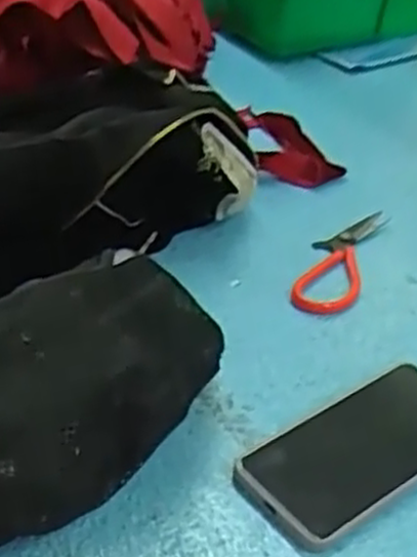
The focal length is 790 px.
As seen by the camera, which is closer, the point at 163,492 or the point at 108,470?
the point at 108,470

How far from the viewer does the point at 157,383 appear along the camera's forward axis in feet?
1.443

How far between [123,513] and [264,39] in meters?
0.721

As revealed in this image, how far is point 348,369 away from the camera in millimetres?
556

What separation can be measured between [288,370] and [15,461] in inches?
8.94

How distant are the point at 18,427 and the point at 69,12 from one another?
0.494m

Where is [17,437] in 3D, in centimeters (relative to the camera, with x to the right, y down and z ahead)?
(-9.5, 7.9, 38.6)

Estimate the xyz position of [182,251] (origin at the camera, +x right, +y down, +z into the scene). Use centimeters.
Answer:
(-2.1, -2.0, 65.7)

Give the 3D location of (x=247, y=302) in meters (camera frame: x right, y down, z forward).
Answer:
(0.030, 0.019, 0.613)

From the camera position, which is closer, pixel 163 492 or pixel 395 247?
pixel 163 492

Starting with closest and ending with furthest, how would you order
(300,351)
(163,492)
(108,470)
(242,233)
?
(108,470), (163,492), (300,351), (242,233)

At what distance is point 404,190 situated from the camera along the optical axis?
0.772m

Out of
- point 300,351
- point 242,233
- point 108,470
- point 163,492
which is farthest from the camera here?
point 242,233

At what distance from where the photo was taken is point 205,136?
64.0 centimetres

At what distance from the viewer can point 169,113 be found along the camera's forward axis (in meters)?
0.612

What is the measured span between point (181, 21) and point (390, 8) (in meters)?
0.314

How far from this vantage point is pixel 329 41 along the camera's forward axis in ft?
3.360

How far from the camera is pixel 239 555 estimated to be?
427mm

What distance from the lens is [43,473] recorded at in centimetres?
38.6

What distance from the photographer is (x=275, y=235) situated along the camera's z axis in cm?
68.2

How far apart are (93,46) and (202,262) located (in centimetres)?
26.1

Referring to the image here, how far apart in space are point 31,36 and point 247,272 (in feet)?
1.019
